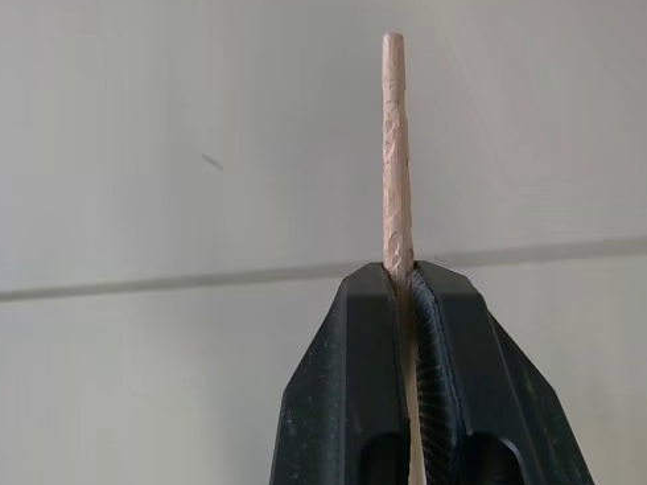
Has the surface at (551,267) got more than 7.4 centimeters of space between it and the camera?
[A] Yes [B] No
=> [A] Yes
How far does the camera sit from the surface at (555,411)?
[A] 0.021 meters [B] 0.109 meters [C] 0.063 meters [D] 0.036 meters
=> [C] 0.063 meters
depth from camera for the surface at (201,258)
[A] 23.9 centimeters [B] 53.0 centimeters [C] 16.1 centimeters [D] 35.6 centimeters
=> [C] 16.1 centimeters
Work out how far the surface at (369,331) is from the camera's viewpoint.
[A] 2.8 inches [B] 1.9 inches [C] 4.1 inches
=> [A] 2.8 inches
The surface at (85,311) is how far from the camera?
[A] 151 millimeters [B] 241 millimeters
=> [A] 151 millimeters
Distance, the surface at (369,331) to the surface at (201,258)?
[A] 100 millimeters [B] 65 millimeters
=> [A] 100 millimeters
